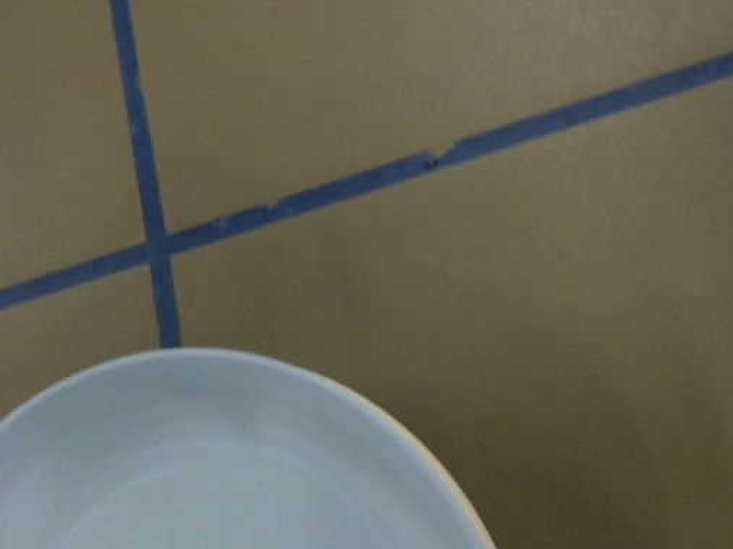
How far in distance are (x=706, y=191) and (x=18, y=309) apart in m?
0.299

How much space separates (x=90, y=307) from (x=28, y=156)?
0.091m

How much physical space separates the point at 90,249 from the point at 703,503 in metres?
0.273

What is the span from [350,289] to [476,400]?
68 mm

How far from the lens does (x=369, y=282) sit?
0.897 ft

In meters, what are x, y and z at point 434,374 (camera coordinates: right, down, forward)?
(0.026, 0.039, 0.257)

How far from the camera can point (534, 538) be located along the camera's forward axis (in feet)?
0.763

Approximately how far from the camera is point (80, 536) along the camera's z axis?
261 mm

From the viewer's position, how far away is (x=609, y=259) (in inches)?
9.89

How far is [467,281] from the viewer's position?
0.263 m

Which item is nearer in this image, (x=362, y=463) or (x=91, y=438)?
(x=362, y=463)

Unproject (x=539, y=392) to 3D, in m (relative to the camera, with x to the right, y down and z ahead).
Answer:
(0.065, 0.044, 0.246)

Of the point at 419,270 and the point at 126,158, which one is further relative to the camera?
the point at 126,158

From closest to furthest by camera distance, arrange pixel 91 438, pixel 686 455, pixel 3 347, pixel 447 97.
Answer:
1. pixel 686 455
2. pixel 91 438
3. pixel 447 97
4. pixel 3 347

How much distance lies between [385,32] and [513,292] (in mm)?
133

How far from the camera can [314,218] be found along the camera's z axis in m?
0.287

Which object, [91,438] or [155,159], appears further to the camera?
[155,159]

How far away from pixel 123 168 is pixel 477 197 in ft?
0.548

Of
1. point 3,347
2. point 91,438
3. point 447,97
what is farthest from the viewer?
point 3,347

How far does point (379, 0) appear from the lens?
1.009 feet

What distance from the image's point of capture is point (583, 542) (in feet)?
0.750

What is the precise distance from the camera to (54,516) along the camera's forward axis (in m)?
0.260

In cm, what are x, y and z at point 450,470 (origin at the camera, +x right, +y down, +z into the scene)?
(3.1, 7.3, 24.5)
